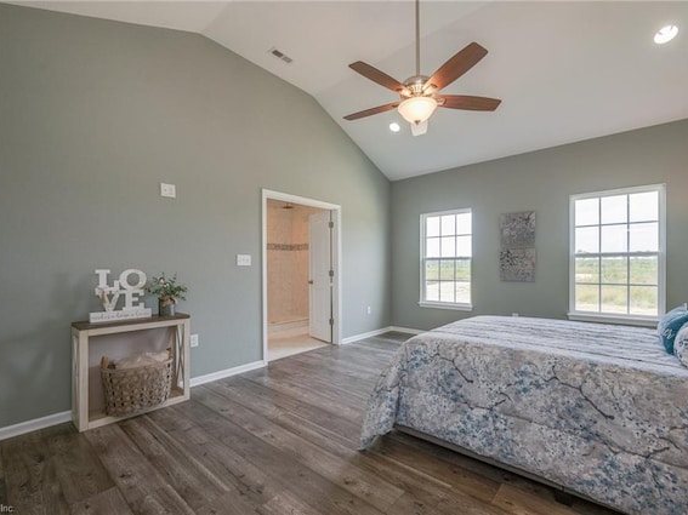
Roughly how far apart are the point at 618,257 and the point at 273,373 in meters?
4.26

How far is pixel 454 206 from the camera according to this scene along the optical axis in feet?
16.6

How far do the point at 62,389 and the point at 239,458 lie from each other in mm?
1656

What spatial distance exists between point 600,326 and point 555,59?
8.55 feet

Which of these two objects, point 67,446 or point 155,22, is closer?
point 67,446

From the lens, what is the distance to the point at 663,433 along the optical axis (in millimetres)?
1350

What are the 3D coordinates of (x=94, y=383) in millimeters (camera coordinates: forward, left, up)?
(2782, 2041, -1037)

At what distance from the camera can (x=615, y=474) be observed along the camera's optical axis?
1433 millimetres

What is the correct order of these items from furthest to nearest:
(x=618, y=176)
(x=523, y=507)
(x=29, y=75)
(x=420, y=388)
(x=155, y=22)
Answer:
(x=618, y=176), (x=155, y=22), (x=29, y=75), (x=420, y=388), (x=523, y=507)

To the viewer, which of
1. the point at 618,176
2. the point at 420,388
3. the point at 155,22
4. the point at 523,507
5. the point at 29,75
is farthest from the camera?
the point at 618,176

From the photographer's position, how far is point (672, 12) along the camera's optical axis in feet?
8.21

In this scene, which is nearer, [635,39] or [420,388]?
[420,388]

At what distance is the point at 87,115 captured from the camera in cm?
278

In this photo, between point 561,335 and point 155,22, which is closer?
point 561,335

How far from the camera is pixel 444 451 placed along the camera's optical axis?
81.8 inches

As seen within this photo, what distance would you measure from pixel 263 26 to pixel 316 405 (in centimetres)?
363

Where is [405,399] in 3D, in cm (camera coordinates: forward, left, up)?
(216, -42, -95)

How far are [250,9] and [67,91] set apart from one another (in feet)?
5.50

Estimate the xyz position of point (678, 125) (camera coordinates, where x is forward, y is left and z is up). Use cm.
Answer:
(332, -363, 143)

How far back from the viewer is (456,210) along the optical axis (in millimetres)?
5047

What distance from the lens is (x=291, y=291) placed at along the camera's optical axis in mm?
6604

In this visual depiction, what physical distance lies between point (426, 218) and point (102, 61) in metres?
4.47

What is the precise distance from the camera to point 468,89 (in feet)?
11.8
